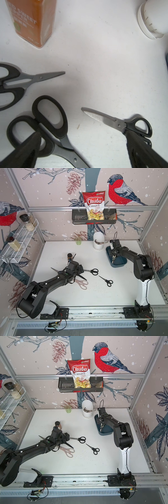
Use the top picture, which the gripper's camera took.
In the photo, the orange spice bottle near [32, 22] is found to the left of the gripper.
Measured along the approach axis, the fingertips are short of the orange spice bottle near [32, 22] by 65 millimetres.
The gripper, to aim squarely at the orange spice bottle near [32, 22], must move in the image up.
